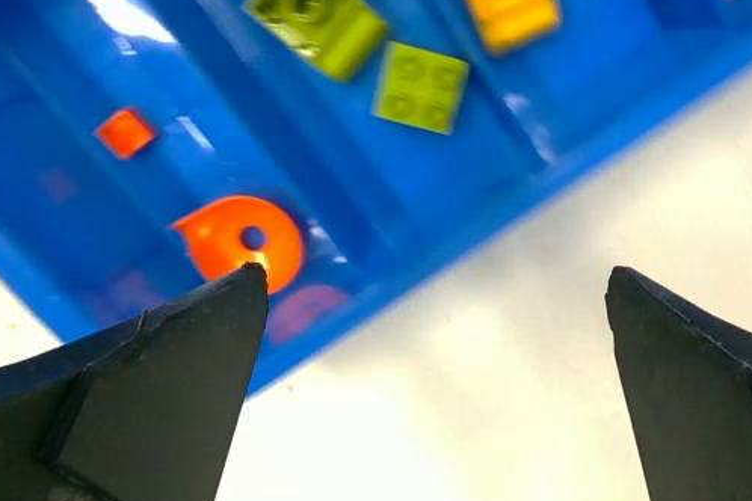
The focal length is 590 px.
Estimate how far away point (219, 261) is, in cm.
26.8
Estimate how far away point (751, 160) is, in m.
0.291
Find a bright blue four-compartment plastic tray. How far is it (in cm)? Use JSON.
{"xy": [388, 199], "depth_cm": 27.8}
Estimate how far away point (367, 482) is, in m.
0.329
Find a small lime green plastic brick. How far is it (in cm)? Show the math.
Position in the image: (422, 80)
Edges: (381, 78), (460, 98)
Span in pixels = sqrt((460 - 381)**2 + (98 - 78)**2) = 81 px
True span ~ 3.4 cm
Distance = focal length * true span / span in pixels = 590 * 3.4 / 81 = 24.8 cm
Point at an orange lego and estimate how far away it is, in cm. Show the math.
Position in the image: (127, 133)
Edges: (109, 149), (141, 117)
Span in pixels = sqrt((141 - 109)**2 + (149 - 117)**2) = 45 px
True span ~ 2.0 cm
Distance = focal length * true span / span in pixels = 590 * 2.0 / 45 = 26.2 cm
